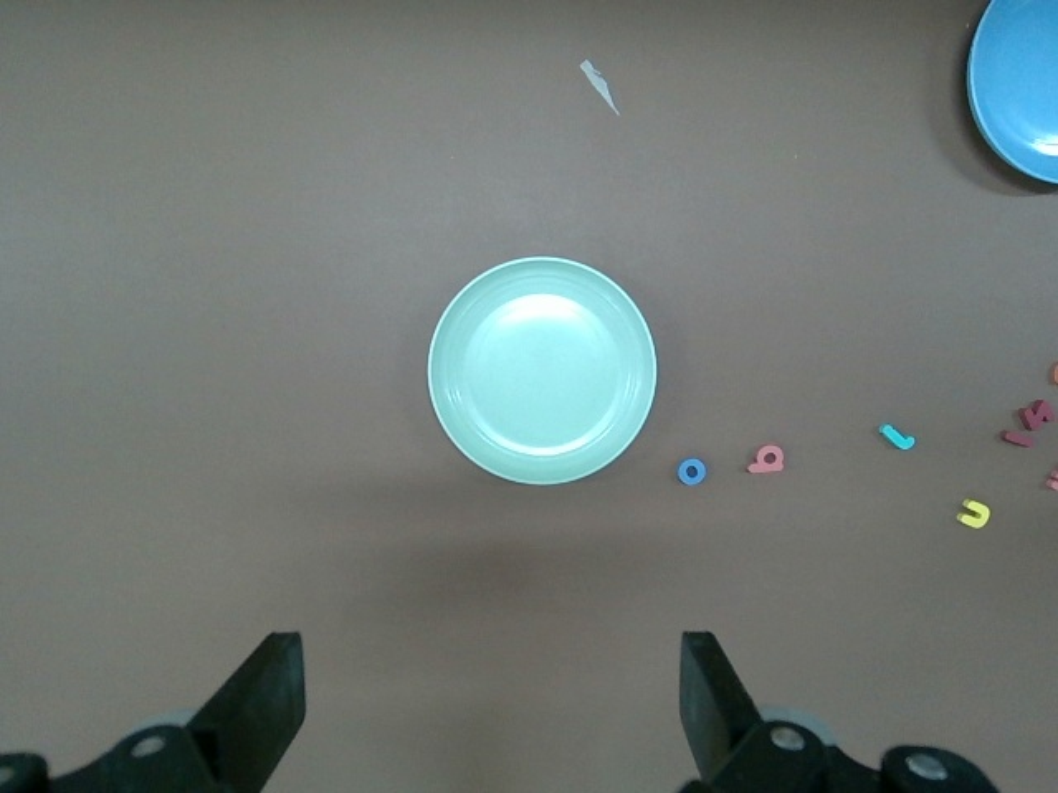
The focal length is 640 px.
- width (the pale mint-green plate at (541,367)): 196 mm.
- range the pale mint-green plate at (541,367) to the blue plate at (1012,73): 481 mm.
